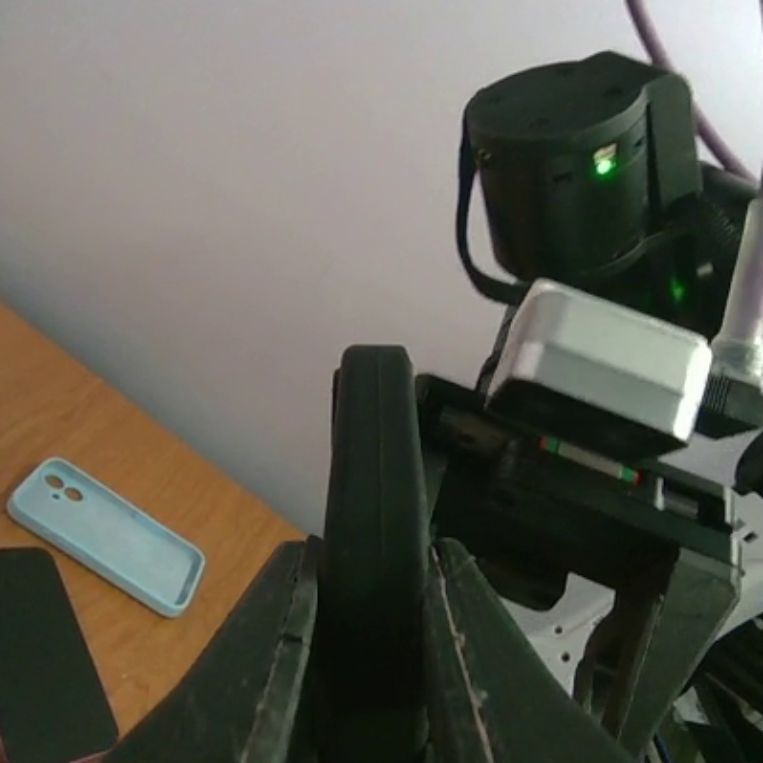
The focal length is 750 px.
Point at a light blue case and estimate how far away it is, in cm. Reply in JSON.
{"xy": [60, 501], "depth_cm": 56.7}
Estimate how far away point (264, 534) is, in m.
0.715
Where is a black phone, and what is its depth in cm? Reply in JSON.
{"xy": [43, 693], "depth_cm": 42.5}
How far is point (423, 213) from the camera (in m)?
0.727
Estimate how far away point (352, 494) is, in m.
0.086
